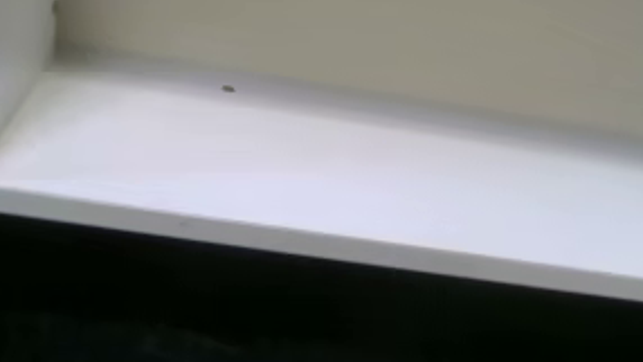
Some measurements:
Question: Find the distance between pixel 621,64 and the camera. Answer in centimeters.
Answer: approx. 52.7 centimetres

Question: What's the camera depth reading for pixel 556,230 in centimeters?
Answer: approx. 38.3 centimetres

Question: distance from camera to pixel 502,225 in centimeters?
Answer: approx. 37.4 centimetres

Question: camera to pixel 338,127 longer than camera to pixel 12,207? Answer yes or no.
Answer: yes

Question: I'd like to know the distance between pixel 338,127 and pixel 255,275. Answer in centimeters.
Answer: approx. 10.2 centimetres

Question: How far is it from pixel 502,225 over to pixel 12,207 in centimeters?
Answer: approx. 23.2 centimetres

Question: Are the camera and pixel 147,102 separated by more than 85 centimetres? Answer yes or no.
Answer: no

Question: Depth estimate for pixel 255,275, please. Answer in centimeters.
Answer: approx. 43.6 centimetres

